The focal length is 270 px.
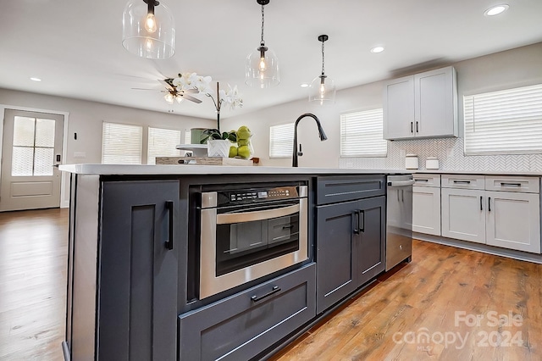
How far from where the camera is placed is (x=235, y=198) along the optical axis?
106 centimetres

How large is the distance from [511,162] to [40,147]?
8423mm

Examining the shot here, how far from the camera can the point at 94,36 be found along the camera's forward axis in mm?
3250

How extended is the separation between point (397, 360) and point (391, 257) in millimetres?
1111

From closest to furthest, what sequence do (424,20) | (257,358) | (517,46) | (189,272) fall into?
(189,272) < (257,358) < (424,20) < (517,46)

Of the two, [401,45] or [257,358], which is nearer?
[257,358]

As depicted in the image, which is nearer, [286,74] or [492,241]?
[492,241]

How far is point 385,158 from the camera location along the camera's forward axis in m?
4.65

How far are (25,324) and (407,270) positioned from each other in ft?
9.40

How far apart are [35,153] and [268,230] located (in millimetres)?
6803

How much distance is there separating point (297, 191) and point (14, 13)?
3.66 m

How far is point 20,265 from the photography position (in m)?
2.43

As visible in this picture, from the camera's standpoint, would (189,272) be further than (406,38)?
No

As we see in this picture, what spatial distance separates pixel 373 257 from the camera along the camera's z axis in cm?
201

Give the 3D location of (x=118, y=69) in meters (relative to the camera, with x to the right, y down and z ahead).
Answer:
(-2.47, -1.79, 4.28)

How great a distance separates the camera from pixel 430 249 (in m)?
3.28

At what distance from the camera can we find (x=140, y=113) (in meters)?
7.00

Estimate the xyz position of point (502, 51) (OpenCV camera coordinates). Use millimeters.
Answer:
(3028, -1688, 3465)

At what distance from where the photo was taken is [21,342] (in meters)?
1.37

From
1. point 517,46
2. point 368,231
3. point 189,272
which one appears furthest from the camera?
point 517,46

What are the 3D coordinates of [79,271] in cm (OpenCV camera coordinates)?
(-72, 34, 99)

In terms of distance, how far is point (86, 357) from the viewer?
838mm

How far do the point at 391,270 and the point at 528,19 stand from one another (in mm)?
2961
